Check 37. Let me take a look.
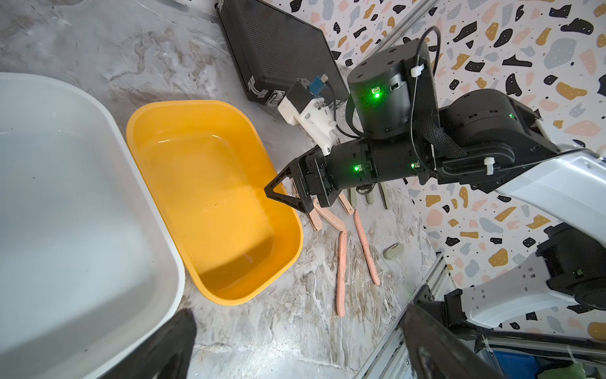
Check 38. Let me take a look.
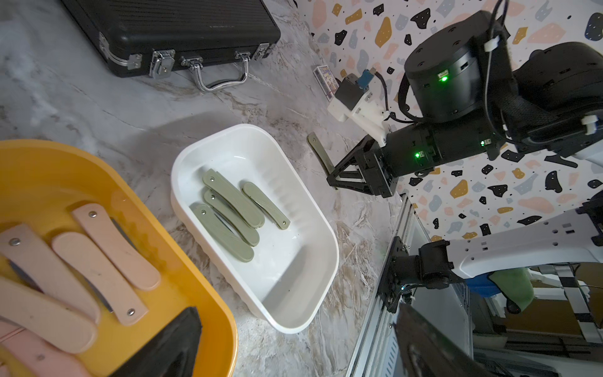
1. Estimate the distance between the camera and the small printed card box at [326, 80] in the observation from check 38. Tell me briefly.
Depth: 57.1 cm.
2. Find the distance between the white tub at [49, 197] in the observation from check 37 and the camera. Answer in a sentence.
The camera is 21.8 cm from the white tub at [49, 197] in the observation from check 37.
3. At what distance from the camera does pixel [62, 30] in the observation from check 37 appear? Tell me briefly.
Looks like 26.7 cm.
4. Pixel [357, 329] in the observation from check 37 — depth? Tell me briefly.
Roughly 42.0 cm.
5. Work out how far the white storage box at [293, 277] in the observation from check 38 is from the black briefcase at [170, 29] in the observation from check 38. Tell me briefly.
Just about 35.1 cm.
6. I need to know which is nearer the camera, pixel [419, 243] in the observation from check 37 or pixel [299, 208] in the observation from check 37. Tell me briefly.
Pixel [299, 208] in the observation from check 37.
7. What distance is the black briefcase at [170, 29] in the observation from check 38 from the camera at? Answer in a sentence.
That's 25.2 cm.
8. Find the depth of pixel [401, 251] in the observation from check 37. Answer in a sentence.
I'd estimate 59.7 cm.
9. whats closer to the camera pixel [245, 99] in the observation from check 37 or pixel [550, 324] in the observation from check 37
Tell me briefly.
Going with pixel [245, 99] in the observation from check 37.
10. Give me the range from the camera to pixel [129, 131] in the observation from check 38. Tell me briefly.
Looks like 25.0 cm.
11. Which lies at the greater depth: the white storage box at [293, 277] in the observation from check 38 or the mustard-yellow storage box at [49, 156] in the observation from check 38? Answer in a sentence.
The white storage box sits farther back.
